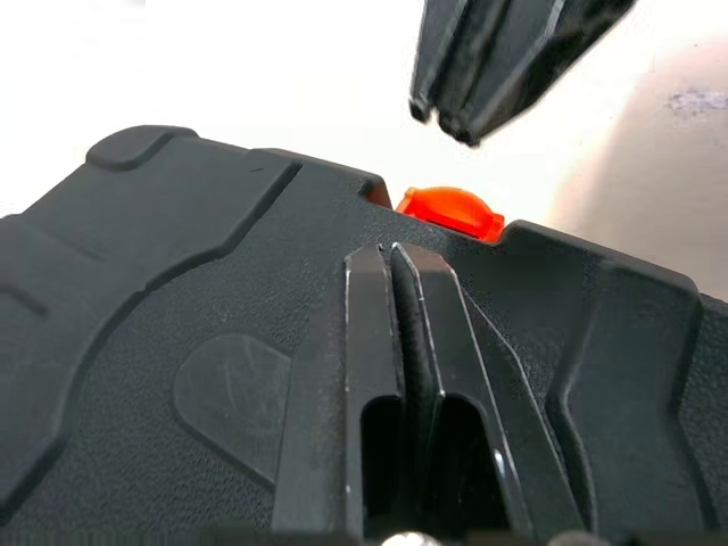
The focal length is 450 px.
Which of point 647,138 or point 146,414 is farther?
point 647,138

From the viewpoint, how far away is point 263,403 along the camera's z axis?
0.10 m

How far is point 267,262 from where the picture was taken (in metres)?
0.13

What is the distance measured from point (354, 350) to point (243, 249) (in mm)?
86

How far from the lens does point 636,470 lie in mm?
90

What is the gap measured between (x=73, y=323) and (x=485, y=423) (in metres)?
0.13

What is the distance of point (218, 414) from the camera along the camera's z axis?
0.10 metres

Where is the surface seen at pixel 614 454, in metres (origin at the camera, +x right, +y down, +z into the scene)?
(0.052, 0.038, 0.092)

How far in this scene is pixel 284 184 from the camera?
0.15 meters

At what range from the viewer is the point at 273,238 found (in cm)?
13.9

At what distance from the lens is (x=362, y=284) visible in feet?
0.24

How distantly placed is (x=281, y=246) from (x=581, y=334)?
8.6 centimetres

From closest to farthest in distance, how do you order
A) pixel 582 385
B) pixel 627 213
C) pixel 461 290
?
1. pixel 461 290
2. pixel 582 385
3. pixel 627 213

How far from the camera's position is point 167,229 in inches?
5.89

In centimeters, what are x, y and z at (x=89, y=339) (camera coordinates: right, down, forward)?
(-7.8, 1.9, 12.5)

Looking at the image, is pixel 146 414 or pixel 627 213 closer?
pixel 146 414

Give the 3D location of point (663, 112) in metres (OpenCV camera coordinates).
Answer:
(0.153, -0.082, 0.227)

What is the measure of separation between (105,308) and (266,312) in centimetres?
5.1

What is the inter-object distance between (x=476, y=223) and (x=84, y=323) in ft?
0.40

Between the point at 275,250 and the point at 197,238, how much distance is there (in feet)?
0.09

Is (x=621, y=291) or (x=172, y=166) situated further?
(x=172, y=166)

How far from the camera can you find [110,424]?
109mm

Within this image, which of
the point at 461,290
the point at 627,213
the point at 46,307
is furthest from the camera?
the point at 627,213
